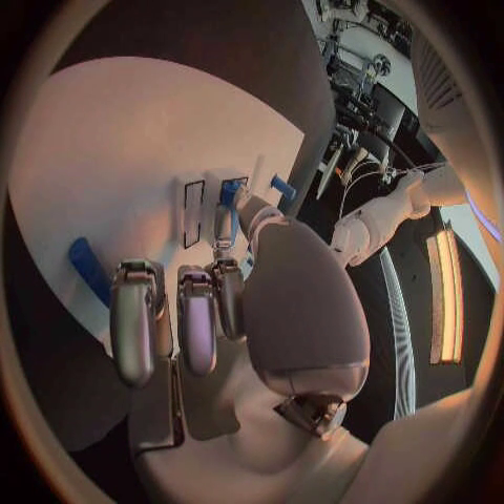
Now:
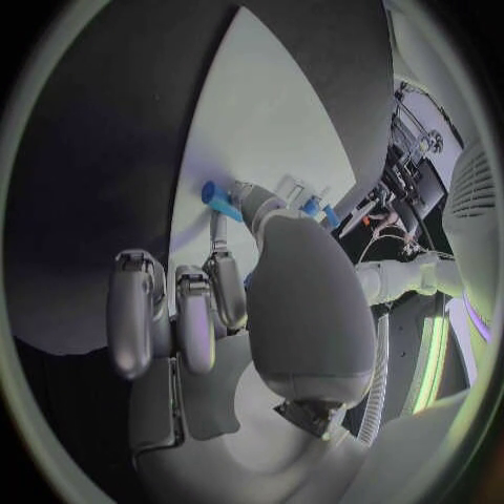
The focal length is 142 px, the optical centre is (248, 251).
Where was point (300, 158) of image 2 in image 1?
[177, 149]
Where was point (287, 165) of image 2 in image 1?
[160, 173]
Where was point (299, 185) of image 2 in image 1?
[192, 184]
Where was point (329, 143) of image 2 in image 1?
[219, 103]
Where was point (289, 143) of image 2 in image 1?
[139, 147]
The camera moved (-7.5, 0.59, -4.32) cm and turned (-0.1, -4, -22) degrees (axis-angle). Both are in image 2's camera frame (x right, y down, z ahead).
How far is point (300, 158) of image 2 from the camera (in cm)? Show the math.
In image 1: (177, 149)
Lens distortion: too large to triangulate
Depth by eye ≈ 13.1 cm
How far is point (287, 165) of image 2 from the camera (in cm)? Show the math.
In image 1: (160, 173)
Lens distortion: too large to triangulate
Depth by eye ≈ 13.1 cm
